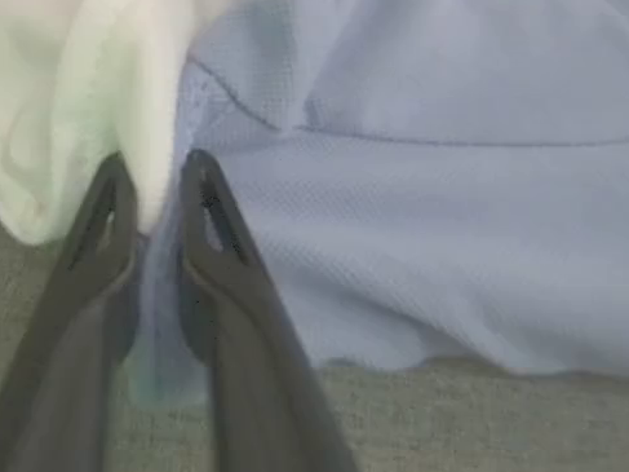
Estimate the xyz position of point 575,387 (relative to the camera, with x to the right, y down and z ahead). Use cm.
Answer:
(5.9, 3.4, 17.7)

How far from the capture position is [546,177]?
162mm

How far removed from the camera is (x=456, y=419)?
16.3 cm

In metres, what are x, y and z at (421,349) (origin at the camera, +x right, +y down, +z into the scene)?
(0.022, 0.024, 0.153)

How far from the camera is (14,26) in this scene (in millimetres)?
121

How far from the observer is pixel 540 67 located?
0.530 feet

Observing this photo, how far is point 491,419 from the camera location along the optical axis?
166 millimetres

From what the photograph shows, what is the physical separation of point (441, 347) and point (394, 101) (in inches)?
2.14

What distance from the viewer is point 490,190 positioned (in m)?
0.156

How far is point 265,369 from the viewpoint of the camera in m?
0.073

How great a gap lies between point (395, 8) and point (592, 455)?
0.111m

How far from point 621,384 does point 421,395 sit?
0.052m

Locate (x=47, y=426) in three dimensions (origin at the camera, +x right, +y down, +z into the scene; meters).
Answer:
(-0.026, 0.019, 0.061)

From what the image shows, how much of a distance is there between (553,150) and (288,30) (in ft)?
0.234

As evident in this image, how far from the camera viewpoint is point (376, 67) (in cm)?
14.6

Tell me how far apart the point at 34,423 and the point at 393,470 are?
0.352 ft

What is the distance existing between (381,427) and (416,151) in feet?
0.202

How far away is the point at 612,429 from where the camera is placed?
17.6 centimetres
